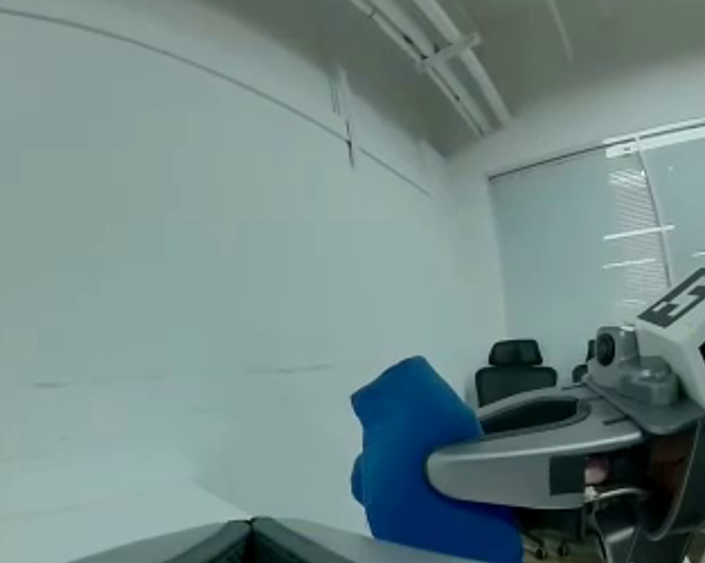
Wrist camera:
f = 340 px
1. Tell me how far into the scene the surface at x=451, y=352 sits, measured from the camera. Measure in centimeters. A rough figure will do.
About 212 centimeters
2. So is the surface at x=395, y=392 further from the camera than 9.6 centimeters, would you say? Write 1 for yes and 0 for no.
1
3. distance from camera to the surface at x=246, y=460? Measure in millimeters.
About 868 millimeters
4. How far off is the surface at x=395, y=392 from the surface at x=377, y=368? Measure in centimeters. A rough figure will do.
About 132 centimeters
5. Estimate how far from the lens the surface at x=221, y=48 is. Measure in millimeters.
About 1165 millimeters
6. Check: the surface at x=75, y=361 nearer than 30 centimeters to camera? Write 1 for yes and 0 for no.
0
